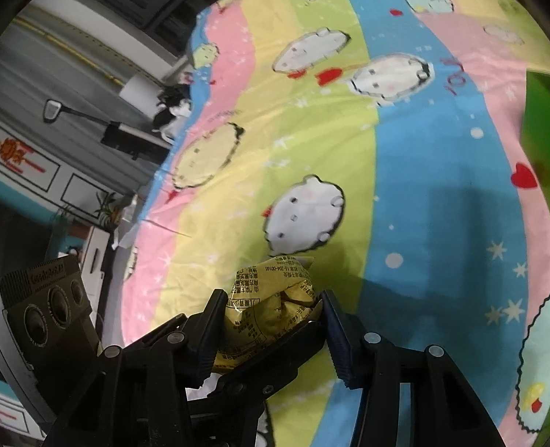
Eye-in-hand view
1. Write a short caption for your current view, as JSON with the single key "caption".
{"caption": "A robot gripper holds a crumpled golden item over colorful striped cartoon fabric"}
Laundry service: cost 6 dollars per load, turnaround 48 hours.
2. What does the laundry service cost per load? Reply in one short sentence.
It costs 6 dollars per load.
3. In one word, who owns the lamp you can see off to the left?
Unknown
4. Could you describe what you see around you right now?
My black gripper is holding a crumpled, shiny golden item above fabric with pastel stripes and white cartoon animals. Off to the left there is a dark, blurry area with a lamp, and part of something green shows at the right edge.
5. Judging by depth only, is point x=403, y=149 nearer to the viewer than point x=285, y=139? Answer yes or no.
yes
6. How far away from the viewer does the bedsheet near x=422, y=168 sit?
Around 13.8 centimeters.
